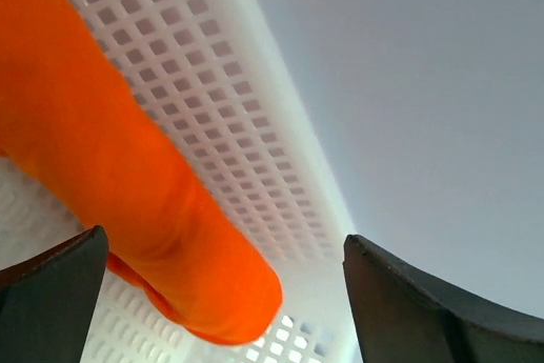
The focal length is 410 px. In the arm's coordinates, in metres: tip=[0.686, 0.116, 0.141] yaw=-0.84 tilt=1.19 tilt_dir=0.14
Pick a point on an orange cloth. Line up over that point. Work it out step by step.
Orange cloth: at (8, 78)
Where the gripper would land: (122, 230)
Gap right in the image: about -0.051 m
Gap up in the image: about 0.056 m
Image right, in the arm's axes = (cos(yaw), sin(yaw)) = (cos(-0.84), sin(-0.84)) = (0.667, -0.745)
Image up, in the arm's axes = (-sin(yaw), cos(yaw)) = (0.745, 0.667)
Move = gap right * image right + gap up * image up = -0.051 * (0.667, -0.745) + 0.056 * (0.745, 0.667) = (0.008, 0.075) m
Goal = tip + move = (0.686, 0.116) + (0.008, 0.075) = (0.694, 0.191) m
Length of the move = sqrt(0.008^2 + 0.075^2) = 0.075 m
Lined up to begin with (within 0.02 m)? 0.075 >= 0.02, so no
